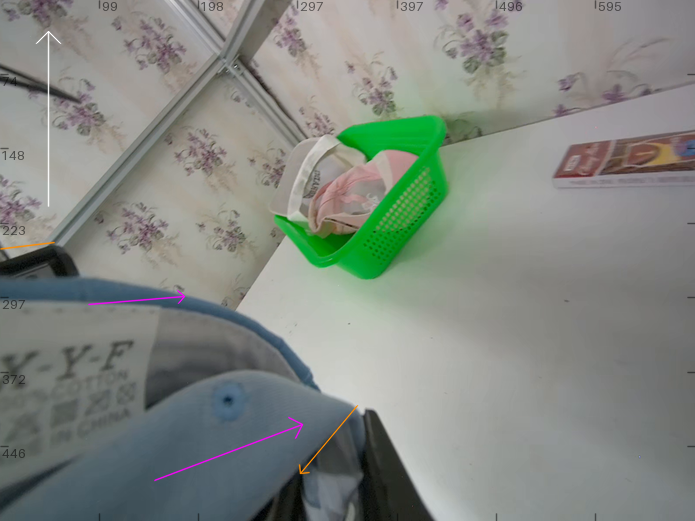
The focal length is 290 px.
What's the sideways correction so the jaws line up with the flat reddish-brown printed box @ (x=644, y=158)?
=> Right: 29.6 centimetres
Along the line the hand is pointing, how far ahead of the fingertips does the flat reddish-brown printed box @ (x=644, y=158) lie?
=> Roughly 22.2 centimetres
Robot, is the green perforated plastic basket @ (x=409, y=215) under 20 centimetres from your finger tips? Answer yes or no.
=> No
